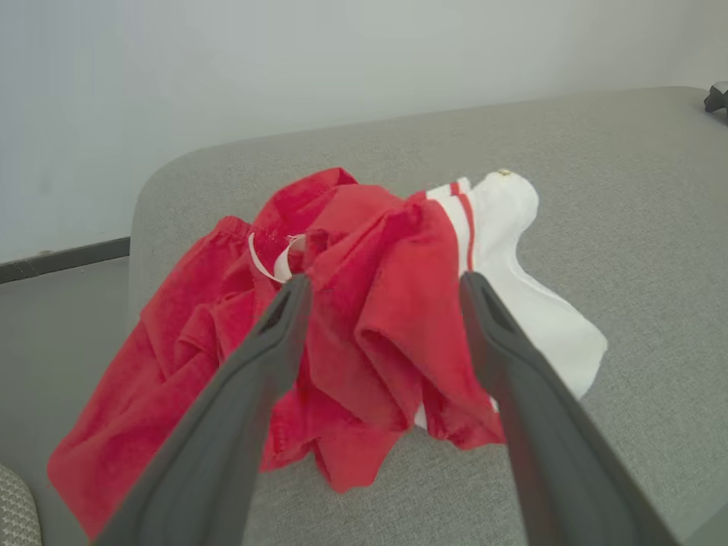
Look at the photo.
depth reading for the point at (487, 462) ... 23 centimetres
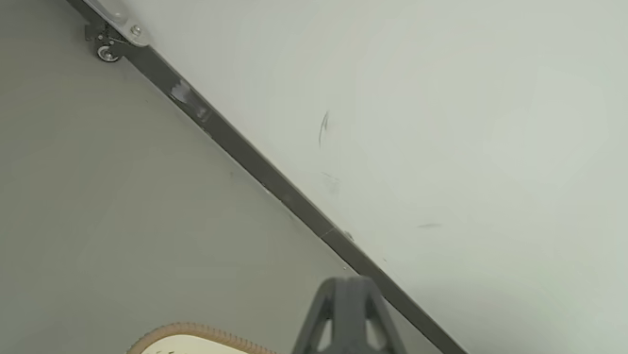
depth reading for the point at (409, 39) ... 74 centimetres
